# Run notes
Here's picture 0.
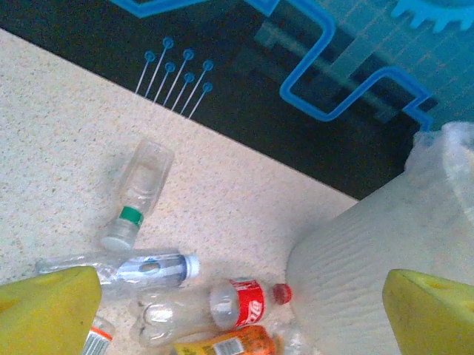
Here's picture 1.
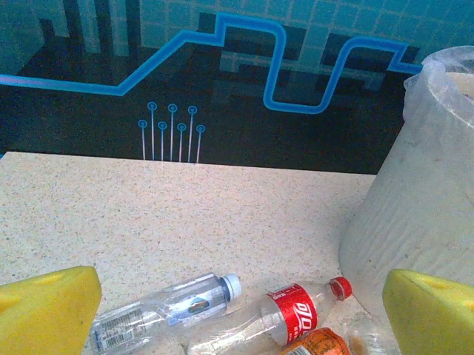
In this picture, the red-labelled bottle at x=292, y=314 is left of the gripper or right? For the red-labelled bottle at x=292, y=314, it's right.
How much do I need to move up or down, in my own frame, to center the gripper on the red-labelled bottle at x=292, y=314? Looks like 9.0 inches down.
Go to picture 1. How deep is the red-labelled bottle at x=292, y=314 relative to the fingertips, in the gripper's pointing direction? About 6.5 inches along the axis.
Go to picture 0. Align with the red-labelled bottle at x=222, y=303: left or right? Going by the photo, left.
